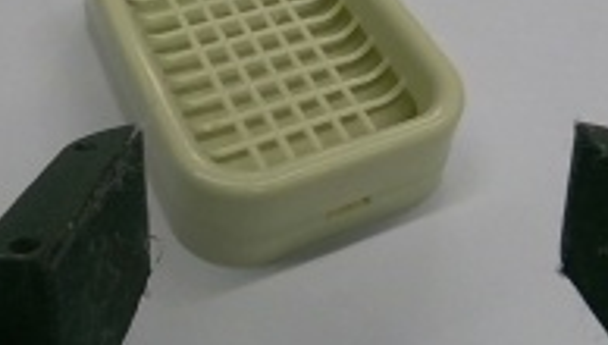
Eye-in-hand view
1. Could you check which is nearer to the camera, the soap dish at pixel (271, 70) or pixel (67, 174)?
pixel (67, 174)
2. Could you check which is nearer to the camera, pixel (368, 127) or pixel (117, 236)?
pixel (117, 236)
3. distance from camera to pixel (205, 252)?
18.2 cm
